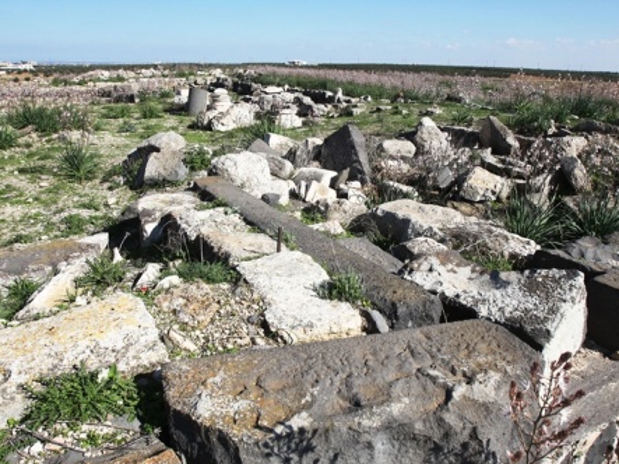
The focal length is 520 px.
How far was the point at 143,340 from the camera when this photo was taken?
2900mm

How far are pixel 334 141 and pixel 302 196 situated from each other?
1.46m

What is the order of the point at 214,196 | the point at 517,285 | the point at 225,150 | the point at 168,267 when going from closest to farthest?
1. the point at 517,285
2. the point at 168,267
3. the point at 214,196
4. the point at 225,150

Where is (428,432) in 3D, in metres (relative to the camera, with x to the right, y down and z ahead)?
(0.53, 0.88, 2.23)

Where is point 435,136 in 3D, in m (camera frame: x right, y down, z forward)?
(1.92, -1.46, 7.77)

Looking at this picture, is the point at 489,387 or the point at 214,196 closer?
the point at 489,387

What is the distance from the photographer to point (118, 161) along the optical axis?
776 centimetres

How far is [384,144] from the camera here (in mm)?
7683

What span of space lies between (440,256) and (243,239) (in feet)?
5.05

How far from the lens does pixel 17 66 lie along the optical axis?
38.0 metres

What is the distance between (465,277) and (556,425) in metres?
1.04

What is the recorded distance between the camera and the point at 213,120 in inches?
408

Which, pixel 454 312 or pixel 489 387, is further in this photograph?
pixel 454 312

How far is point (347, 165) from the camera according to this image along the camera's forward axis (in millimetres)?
6727

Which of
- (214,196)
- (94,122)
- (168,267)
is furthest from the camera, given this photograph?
(94,122)

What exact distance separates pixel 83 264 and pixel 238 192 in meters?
1.81

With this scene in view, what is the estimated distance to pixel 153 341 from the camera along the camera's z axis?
2.91 metres

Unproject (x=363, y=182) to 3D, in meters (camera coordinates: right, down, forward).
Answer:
(0.70, -0.63, 6.51)

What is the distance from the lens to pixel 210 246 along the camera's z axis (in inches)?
157

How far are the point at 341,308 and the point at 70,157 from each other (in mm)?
5311

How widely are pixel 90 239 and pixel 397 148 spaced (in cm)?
459

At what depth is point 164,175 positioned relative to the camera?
20.8 ft

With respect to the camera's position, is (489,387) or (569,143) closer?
(489,387)
